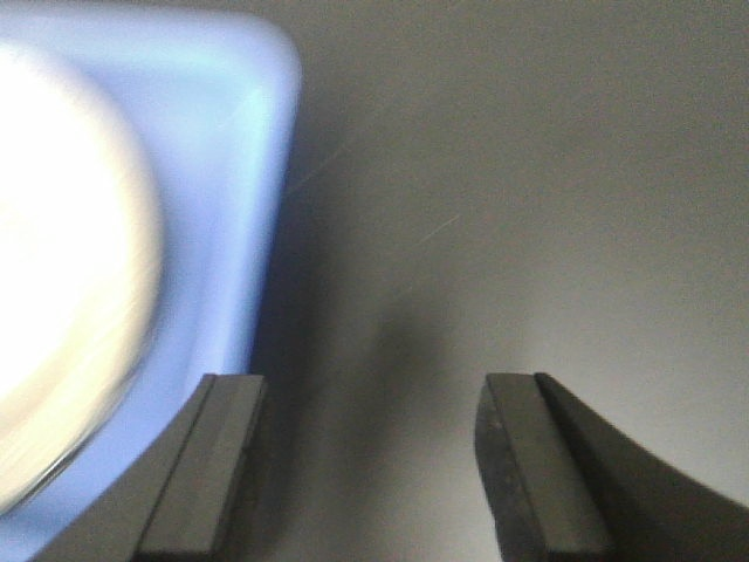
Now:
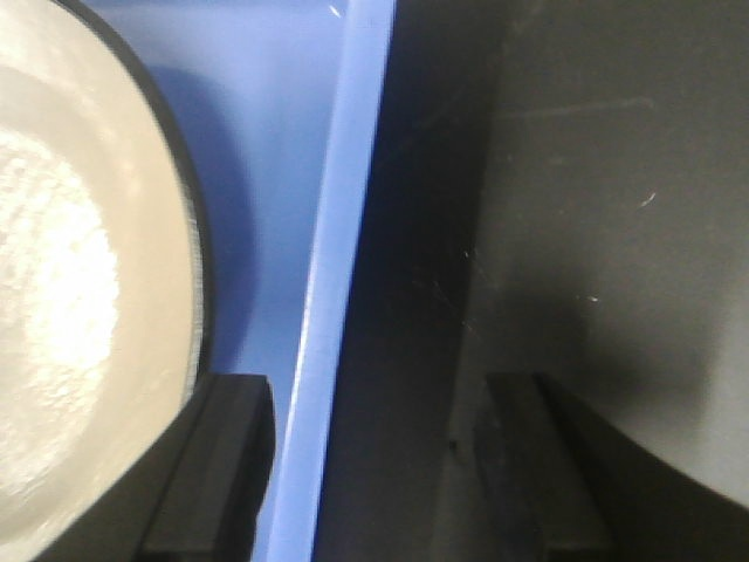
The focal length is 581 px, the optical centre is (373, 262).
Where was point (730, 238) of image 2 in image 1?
[472, 244]
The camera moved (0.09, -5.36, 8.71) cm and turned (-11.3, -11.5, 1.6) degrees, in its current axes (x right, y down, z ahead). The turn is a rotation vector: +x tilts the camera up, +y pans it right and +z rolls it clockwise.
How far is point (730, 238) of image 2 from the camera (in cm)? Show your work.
Same point in image 1: (472, 244)
Lens distortion: small
Corrected for the turn = (472, 244) rotated by (11.3, 11.5, -1.6) degrees = (601, 117)
Shift in x = 601 - 730 = -129 px
Pixels from centre = 601 - 373 = 228 px
Depth = (focal length * move right - pixels from centre * move ahead) / shift = (581 * 0.09 - 228 * 8.71) / (-129) = (52.29 - 1985.88) / (-129) = -1933.59 / (-129) = 15.0 cm
